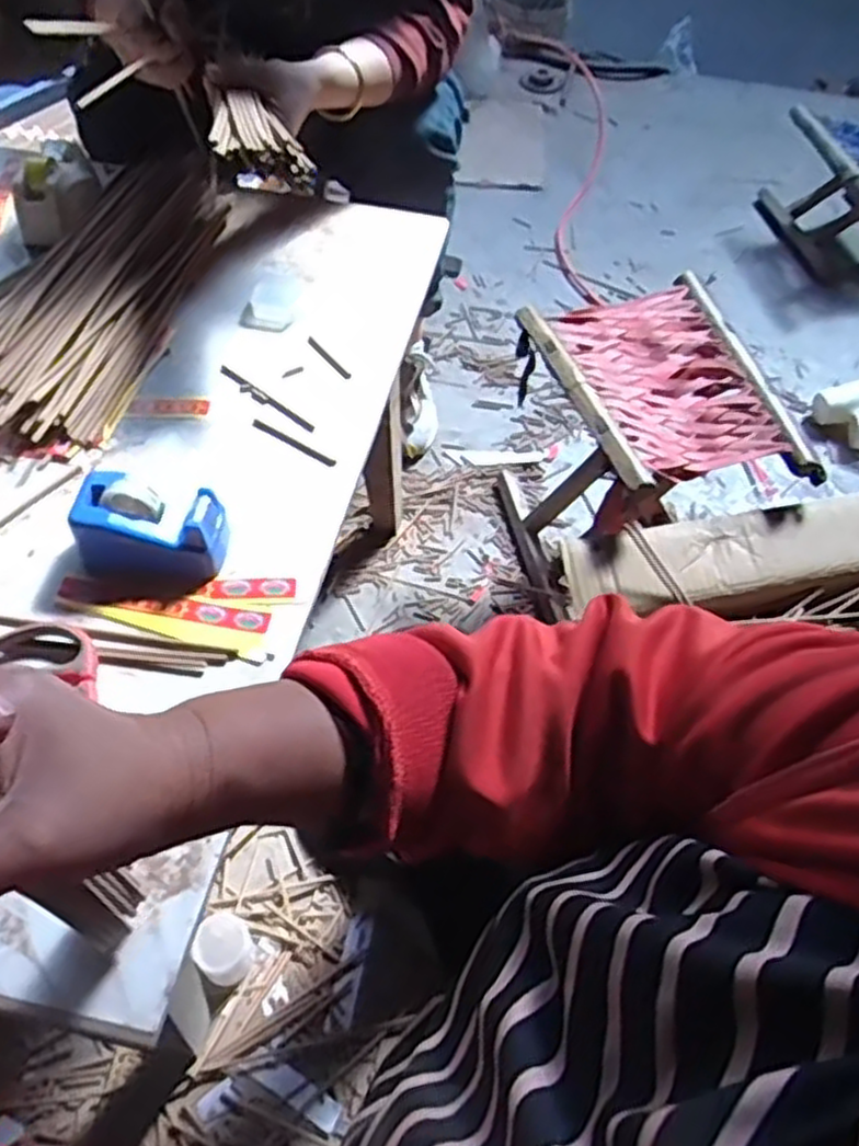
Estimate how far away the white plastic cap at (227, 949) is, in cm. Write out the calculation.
Endpoints: (223, 910), (223, 988)
Actual size ≈ 7.7 cm
Size in pixels = 988 − 910 = 78 px
Focal length ≈ 840 px
Distance from the camera = focal length × actual size ÷ size in pixels = 840 × 7.7 ÷ 78 = 82.9 cm
